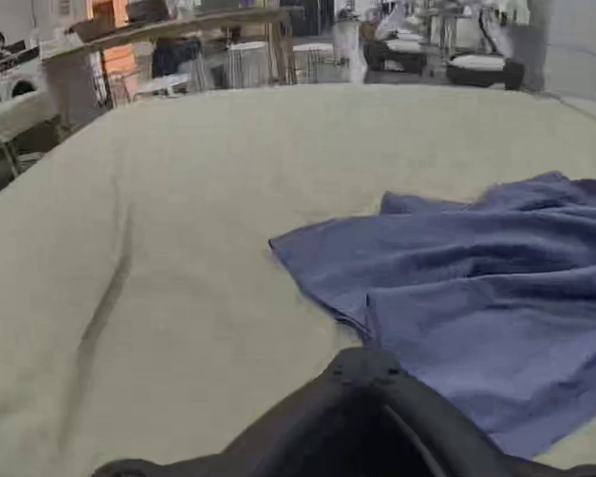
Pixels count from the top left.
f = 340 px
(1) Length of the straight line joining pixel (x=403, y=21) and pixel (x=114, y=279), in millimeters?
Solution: 3979
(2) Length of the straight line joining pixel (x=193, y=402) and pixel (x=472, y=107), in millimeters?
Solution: 900
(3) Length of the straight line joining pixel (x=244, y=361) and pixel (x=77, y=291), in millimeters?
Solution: 232
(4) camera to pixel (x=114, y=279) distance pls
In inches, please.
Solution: 14.2
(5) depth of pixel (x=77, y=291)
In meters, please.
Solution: 0.350
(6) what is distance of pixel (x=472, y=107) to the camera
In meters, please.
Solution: 0.774
